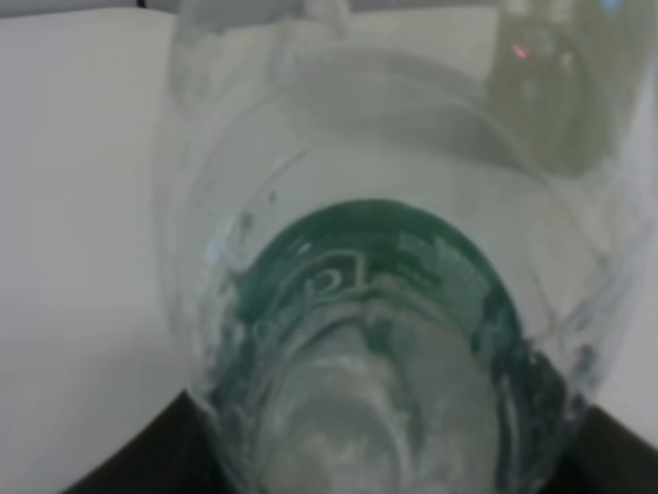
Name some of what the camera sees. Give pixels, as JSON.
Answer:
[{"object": "bottle", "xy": [370, 308]}]

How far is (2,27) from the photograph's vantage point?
0.301 m
